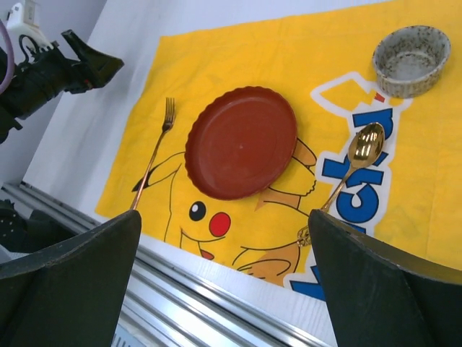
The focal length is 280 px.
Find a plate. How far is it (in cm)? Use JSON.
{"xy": [241, 142], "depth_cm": 41.5}
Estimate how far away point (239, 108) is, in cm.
43.4
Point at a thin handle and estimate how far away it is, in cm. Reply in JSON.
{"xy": [143, 182], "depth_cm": 48.9}
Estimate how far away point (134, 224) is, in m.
0.14
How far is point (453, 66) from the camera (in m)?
0.31
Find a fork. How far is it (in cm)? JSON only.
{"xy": [169, 119], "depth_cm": 50.3}
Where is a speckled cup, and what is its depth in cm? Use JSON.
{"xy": [409, 59], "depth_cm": 33.3}
